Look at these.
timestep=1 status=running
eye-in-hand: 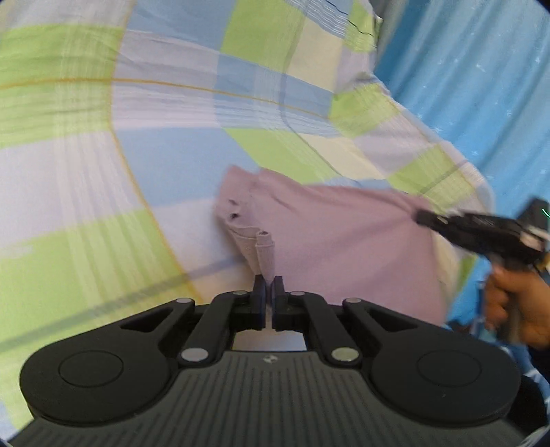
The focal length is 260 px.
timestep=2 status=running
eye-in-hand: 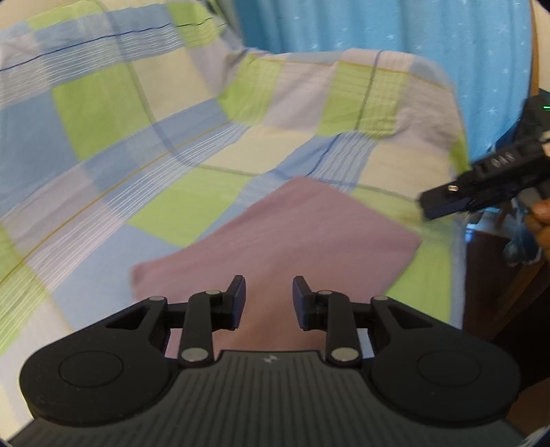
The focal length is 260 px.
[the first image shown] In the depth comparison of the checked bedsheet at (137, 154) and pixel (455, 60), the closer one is the checked bedsheet at (137, 154).
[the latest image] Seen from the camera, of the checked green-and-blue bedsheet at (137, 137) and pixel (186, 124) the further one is pixel (186, 124).
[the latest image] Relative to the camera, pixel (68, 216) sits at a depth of 30.9 cm.
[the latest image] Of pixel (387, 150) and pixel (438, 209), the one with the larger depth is pixel (387, 150).
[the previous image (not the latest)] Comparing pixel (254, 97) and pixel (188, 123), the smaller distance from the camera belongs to pixel (188, 123).
